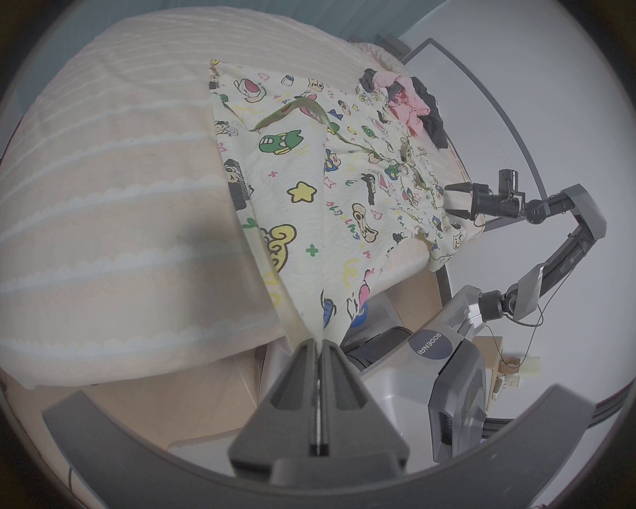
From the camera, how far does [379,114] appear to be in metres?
0.39

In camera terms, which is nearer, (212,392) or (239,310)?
(239,310)

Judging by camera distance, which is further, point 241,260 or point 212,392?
point 212,392

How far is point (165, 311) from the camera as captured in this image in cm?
12.0

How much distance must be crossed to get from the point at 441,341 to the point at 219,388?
0.64m

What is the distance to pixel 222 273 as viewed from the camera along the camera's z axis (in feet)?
0.50

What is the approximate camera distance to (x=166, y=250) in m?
0.13

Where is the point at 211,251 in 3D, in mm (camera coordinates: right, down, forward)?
(-102, -3, 151)

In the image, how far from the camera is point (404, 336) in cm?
34.1

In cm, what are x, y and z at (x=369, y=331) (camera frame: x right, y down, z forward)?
(14.3, 21.3, 44.0)

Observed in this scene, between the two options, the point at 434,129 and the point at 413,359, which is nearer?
the point at 413,359

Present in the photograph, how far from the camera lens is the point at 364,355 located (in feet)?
0.99

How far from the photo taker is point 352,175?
0.26m

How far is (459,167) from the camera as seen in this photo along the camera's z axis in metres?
0.82

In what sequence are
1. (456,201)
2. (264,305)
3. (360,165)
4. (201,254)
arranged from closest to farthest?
(201,254), (264,305), (360,165), (456,201)

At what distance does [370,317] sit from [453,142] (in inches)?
49.60

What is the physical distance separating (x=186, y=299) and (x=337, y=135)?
0.32 metres

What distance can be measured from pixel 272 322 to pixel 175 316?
95mm

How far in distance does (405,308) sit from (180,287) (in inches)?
43.27

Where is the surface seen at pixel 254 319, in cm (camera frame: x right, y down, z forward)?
(-6.4, 6.5, 16.2)

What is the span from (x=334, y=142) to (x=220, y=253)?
243 mm

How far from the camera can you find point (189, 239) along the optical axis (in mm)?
143

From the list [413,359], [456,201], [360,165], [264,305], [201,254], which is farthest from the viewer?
[456,201]
